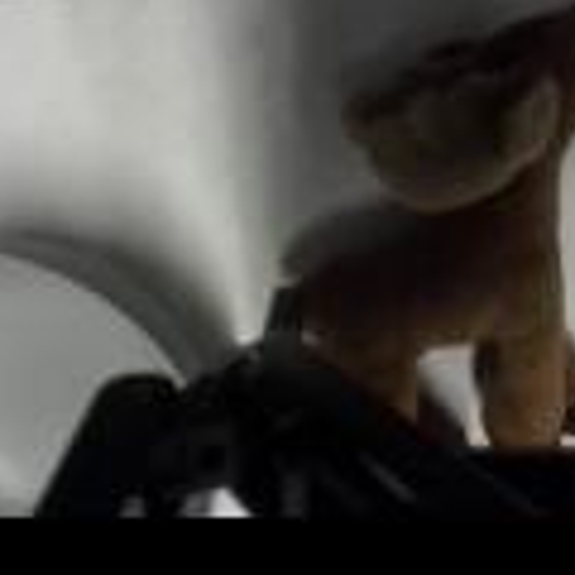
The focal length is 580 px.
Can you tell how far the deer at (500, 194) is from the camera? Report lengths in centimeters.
about 18.7 cm
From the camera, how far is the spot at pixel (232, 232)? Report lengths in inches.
about 9.8 in
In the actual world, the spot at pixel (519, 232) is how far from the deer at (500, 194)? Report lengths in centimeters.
about 1.4 cm
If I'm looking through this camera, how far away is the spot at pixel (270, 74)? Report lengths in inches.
about 8.8 in
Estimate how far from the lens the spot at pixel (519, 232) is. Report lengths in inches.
about 7.4 in
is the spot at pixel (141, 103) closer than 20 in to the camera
yes
